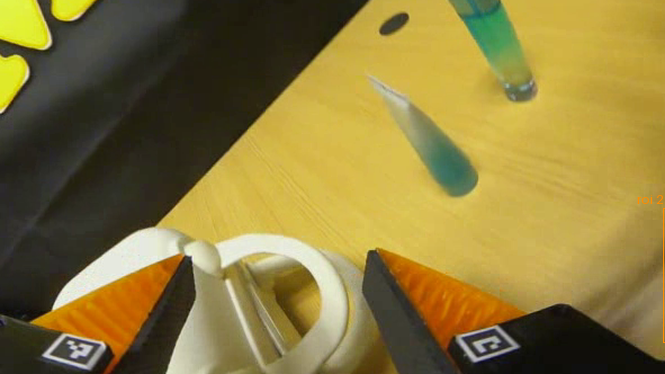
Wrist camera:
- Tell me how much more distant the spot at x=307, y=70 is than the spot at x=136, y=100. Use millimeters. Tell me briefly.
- I'd say 91 mm.
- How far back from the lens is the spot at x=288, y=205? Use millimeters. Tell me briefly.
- Approximately 336 mm.
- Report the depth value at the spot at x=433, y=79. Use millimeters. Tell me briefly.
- Roughly 306 mm from the viewpoint.
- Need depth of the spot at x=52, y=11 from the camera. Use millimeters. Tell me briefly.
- Roughly 290 mm from the viewpoint.
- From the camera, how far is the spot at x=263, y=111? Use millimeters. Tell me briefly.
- Depth: 500 mm.
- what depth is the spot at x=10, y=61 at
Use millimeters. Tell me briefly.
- 292 mm from the camera.
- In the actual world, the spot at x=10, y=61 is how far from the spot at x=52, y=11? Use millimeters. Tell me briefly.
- About 97 mm, straight-line.
